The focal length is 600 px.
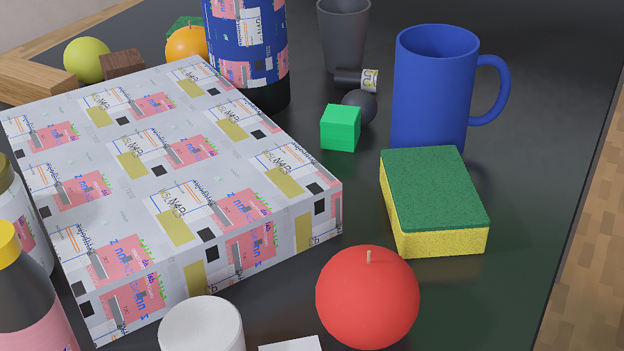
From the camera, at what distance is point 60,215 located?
0.464 meters

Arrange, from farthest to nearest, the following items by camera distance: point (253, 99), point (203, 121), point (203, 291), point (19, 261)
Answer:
1. point (253, 99)
2. point (203, 121)
3. point (203, 291)
4. point (19, 261)

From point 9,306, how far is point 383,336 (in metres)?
0.224

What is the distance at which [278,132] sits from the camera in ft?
1.792

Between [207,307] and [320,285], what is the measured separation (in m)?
0.076

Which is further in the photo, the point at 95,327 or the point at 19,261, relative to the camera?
the point at 95,327

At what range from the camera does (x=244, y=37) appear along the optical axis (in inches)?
24.01

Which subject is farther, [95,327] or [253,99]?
[253,99]

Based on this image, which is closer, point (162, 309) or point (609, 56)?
point (162, 309)

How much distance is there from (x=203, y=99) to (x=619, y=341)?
1.296 metres

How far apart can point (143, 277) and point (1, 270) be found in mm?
108

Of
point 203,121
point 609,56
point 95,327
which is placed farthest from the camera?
point 609,56

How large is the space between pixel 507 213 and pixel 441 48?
0.175 m

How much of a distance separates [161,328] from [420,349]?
0.178 meters

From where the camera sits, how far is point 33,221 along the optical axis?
458mm

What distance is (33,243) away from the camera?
458 millimetres

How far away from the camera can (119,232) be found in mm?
447

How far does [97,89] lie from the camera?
2.034ft

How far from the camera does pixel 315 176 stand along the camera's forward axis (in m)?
0.493

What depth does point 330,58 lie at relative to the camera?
0.736 m

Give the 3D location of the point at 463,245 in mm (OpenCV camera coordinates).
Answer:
(122, 57, 486)

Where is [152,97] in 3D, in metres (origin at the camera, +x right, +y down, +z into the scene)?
(-0.159, -0.078, 0.603)

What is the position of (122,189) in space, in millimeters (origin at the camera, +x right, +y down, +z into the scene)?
(-153, 11, 488)
